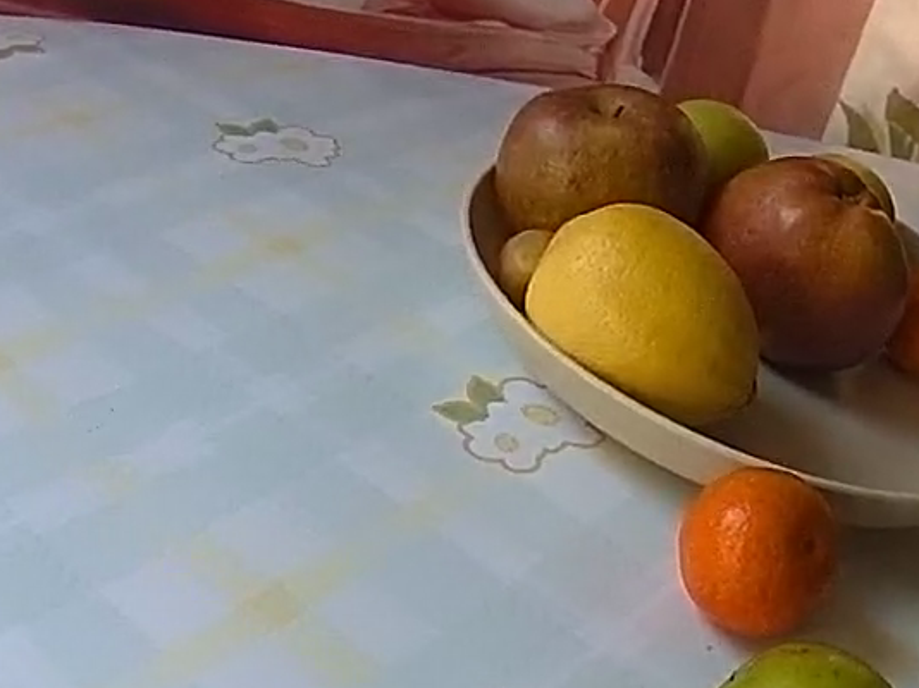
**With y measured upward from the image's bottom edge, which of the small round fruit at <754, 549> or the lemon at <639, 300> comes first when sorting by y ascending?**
the small round fruit

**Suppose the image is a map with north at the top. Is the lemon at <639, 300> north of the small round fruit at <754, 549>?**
yes

